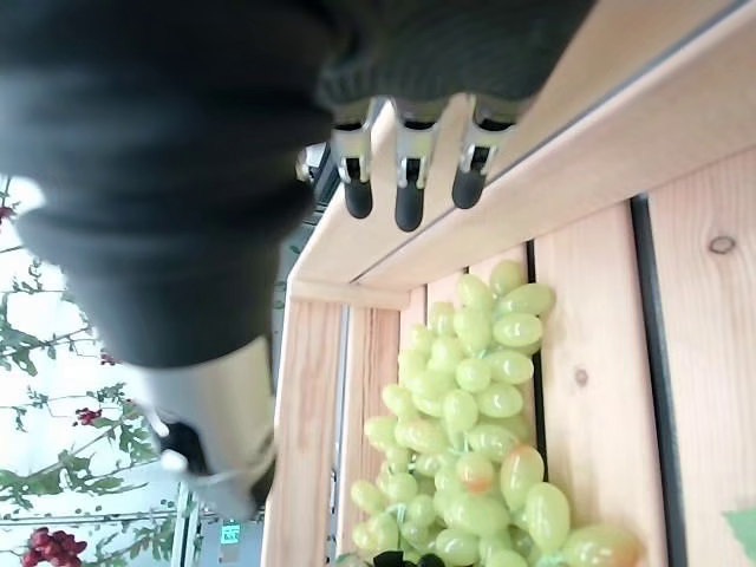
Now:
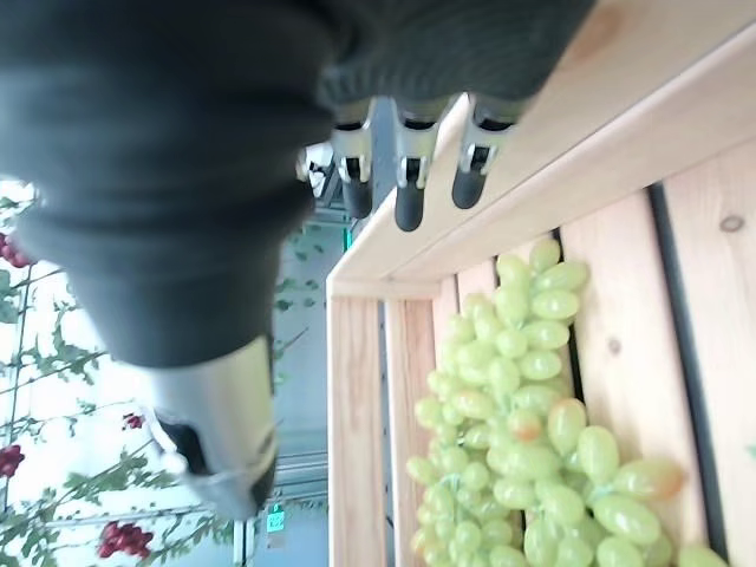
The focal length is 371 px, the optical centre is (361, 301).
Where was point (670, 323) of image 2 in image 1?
[644, 355]
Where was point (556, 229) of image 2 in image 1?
[531, 241]
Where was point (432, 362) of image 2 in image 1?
[395, 377]
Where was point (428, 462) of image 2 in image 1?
[375, 488]
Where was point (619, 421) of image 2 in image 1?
[581, 465]
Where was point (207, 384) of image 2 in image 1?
on the gripper
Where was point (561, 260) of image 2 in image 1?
[529, 279]
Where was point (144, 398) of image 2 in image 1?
on the gripper
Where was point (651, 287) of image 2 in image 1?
[625, 313]
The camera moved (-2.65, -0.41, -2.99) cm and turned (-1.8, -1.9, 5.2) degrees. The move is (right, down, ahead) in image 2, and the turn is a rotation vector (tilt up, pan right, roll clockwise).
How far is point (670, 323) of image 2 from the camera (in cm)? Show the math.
In image 1: (644, 355)
Lens distortion: small
Corrected for the turn = (644, 355) rotated by (1.8, 1.9, -5.2) degrees = (666, 317)
Parallax in y = 317 - 323 = -6 px, too small to triangulate
Depth ≈ 19.2 cm
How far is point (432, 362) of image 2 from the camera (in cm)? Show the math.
In image 1: (395, 377)
Lens distortion: small
Corrected for the turn = (395, 377) rotated by (1.8, 1.9, -5.2) degrees = (413, 361)
Parallax in x = 413 - 432 = -19 px
Pixels from centre = 413 - 361 = 52 px
Depth = (focal length * move right - pixels from centre * move ahead) / parallax = (371 * (-2.65) - 52 * (-2.99)) / (-19) = (-983.15 - (-155.48)) / (-19) = -827.67 / (-19) = 43.6 cm
